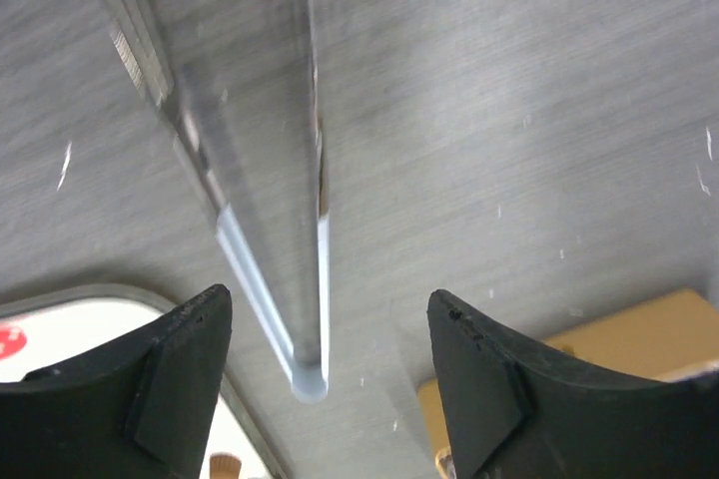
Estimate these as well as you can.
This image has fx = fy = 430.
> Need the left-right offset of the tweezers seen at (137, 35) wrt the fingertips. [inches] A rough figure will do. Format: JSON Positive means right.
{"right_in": -3}
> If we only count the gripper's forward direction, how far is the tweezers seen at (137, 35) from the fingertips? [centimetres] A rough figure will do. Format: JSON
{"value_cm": 9}
